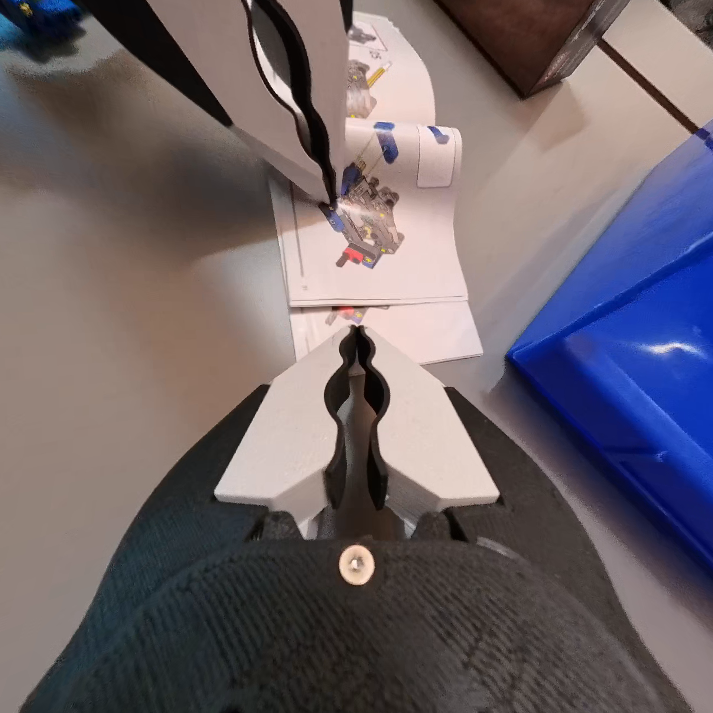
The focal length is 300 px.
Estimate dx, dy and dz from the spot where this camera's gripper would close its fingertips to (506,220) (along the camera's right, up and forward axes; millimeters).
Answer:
(101, 77, 49)

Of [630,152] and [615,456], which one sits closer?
[615,456]

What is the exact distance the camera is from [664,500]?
0.438ft

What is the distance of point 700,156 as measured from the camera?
0.577ft

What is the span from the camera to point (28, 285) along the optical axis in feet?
0.415

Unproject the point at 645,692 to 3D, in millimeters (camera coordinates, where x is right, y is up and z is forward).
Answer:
(39, -45, 40)

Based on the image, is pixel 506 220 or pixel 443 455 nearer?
pixel 443 455

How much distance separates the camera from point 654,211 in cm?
15.8

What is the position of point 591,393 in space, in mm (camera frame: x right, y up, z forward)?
(98, -15, 124)

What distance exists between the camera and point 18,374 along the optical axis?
11.8cm

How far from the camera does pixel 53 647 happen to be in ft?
0.328

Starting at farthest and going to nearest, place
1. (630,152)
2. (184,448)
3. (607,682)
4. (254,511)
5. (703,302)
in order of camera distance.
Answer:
(630,152)
(703,302)
(184,448)
(254,511)
(607,682)

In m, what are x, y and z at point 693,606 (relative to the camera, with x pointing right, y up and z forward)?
(0.177, -0.131, 0.157)

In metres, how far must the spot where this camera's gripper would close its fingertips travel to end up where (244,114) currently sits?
0.097

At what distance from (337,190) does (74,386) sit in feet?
0.500

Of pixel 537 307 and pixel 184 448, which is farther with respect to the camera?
pixel 537 307

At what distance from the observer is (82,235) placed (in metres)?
0.137

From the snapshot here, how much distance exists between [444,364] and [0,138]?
23.9cm

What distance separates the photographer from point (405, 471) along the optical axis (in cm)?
6.9

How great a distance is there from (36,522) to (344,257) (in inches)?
6.56

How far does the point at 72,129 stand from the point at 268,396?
179 millimetres

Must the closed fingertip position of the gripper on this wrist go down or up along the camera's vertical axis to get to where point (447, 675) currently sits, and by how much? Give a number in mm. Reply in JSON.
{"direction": "down", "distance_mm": 56}

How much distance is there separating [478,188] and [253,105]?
153 mm

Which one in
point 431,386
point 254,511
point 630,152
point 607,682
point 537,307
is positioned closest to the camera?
point 607,682

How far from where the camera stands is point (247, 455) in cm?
7.2

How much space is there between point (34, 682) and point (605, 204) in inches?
15.51

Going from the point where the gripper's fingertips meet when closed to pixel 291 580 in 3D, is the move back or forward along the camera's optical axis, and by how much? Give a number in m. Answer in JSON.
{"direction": "back", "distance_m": 0.105}
